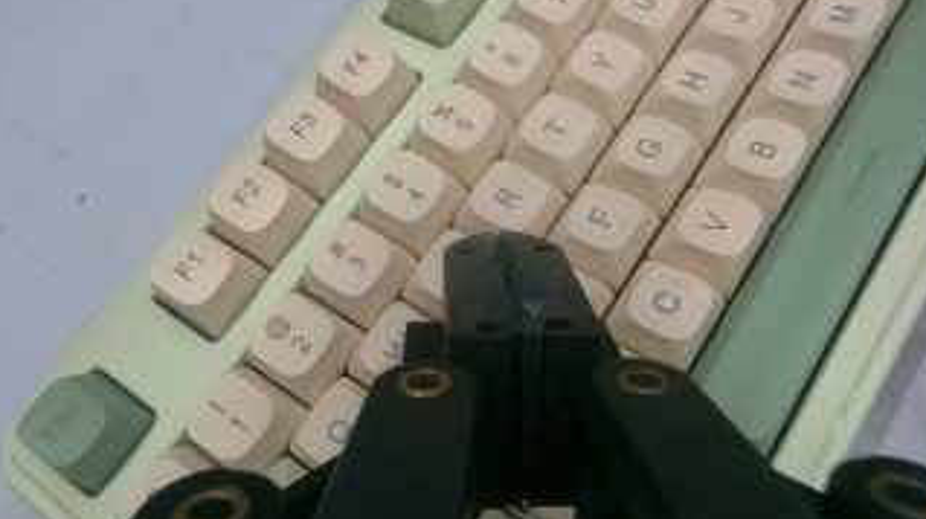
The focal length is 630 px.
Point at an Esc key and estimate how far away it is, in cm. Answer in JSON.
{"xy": [79, 424], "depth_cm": 11.9}
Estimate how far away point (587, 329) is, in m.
0.084
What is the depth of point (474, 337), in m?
0.083
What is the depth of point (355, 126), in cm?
13.8
